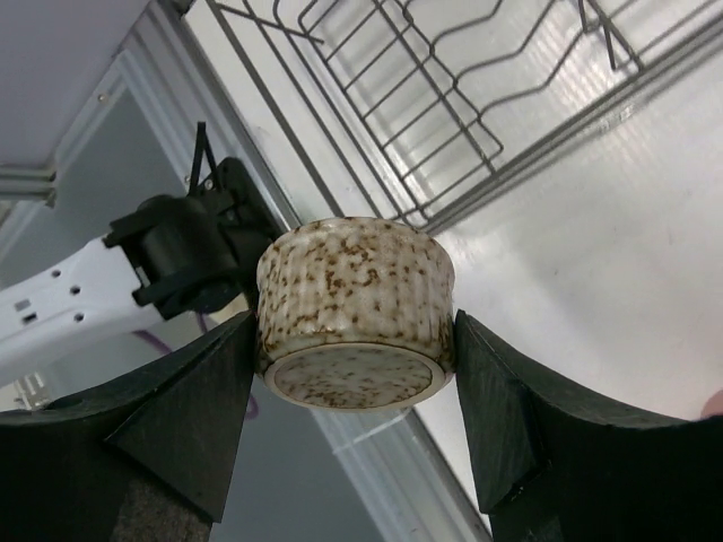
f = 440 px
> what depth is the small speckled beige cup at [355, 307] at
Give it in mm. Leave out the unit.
121
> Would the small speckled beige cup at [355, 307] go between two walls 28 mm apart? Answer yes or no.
no
